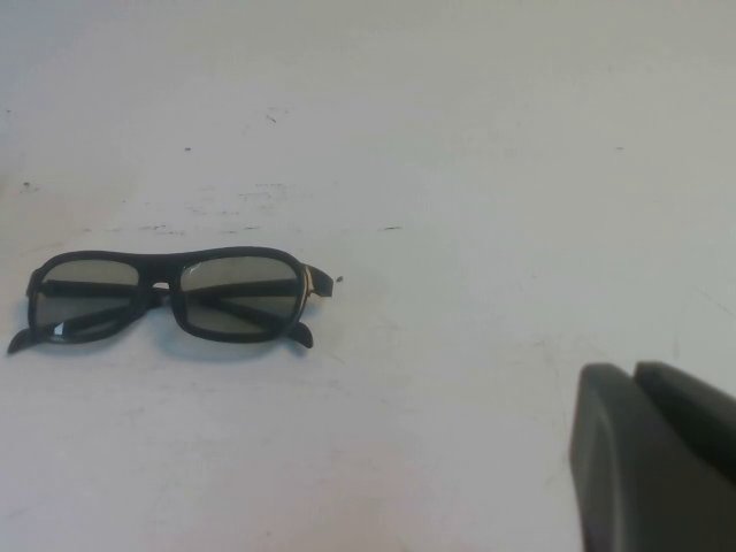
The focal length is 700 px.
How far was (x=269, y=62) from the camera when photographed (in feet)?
1.921

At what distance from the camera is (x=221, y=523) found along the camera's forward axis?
10.65 inches

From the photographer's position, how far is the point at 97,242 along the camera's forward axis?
0.421 metres

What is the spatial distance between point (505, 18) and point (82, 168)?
364 millimetres

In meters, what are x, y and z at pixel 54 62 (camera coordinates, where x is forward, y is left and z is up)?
(0.643, 0.284, 0.209)

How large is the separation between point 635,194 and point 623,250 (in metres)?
0.049

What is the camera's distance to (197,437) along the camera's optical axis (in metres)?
0.301

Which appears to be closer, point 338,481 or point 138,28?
point 338,481

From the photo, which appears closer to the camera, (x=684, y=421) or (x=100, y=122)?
(x=684, y=421)

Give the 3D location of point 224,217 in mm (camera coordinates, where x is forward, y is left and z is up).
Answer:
(415, 84, 44)

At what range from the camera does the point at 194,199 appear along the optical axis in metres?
0.434

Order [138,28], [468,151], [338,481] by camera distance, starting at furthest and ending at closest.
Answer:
[138,28]
[468,151]
[338,481]

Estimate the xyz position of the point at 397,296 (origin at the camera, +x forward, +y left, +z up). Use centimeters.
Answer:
(35.1, -1.6, -0.3)

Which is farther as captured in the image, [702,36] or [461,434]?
[702,36]

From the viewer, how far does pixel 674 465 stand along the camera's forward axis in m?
0.082

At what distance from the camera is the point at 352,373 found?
317 mm

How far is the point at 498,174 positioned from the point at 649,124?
0.105 meters

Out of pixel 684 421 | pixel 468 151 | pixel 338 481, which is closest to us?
pixel 684 421

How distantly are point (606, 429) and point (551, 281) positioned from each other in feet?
0.830

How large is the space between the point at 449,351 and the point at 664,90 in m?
0.273

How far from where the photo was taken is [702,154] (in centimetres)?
40.8

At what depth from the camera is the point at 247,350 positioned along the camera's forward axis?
0.339 metres

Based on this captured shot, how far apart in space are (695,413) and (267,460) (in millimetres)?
216
